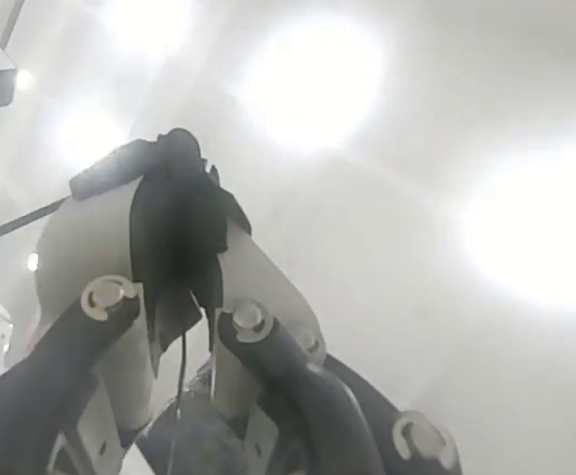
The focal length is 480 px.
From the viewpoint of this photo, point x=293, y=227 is 10 feet away.
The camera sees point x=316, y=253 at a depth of 9 feet.
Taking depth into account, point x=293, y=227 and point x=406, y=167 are 2 feet apart.
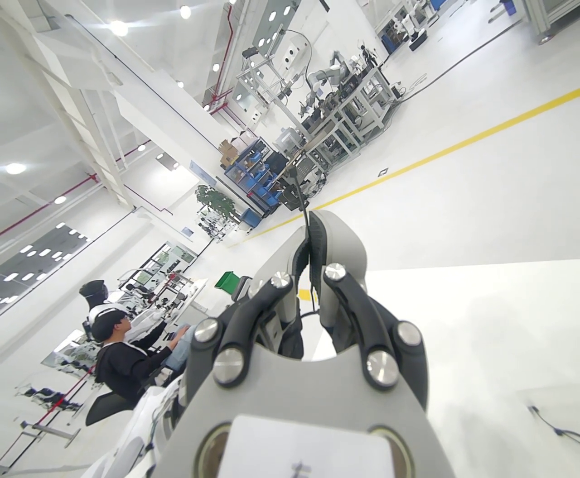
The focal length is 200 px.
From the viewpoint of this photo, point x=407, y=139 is 8 feet away.
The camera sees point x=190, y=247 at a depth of 22 feet.
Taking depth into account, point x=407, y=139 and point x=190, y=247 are 23 feet apart.
